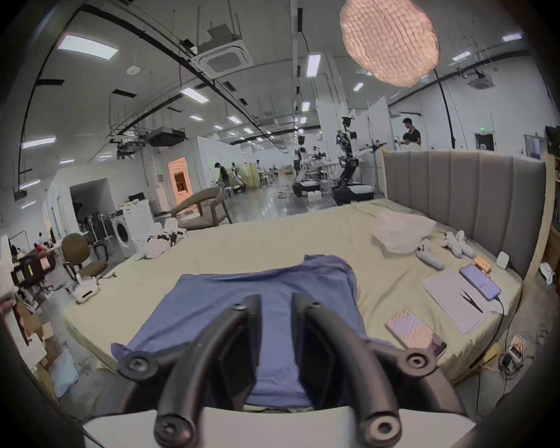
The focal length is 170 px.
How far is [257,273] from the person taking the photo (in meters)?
0.575

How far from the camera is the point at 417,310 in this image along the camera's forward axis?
29.7 centimetres

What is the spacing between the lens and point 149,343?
0.295 m

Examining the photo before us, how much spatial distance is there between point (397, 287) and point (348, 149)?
105.52 inches

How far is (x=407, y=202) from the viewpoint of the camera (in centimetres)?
89.5

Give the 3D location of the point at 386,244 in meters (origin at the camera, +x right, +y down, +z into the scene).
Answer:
(0.390, 0.076, 0.562)

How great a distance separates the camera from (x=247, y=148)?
24.769ft

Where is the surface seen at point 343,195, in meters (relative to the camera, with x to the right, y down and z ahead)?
(1.028, -0.451, 2.666)

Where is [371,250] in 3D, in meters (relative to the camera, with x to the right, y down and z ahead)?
(0.350, 0.102, 0.598)

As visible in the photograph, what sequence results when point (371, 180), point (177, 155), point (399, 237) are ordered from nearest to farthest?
point (399, 237) → point (371, 180) → point (177, 155)

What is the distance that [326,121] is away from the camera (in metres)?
5.430

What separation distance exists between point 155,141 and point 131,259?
714.3cm

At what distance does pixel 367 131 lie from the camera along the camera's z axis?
10.134 ft

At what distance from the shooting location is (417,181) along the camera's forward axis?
75.9cm

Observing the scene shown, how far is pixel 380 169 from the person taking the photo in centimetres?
301.8

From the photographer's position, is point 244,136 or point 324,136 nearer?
point 324,136

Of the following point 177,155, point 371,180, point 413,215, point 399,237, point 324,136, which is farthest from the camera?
point 177,155

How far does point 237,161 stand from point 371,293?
316.71 inches

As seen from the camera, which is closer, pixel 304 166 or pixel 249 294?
pixel 249 294

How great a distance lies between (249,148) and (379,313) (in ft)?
27.297

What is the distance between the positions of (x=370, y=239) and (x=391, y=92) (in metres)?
9.893

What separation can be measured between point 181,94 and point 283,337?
6009mm

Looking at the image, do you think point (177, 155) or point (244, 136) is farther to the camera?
point (244, 136)
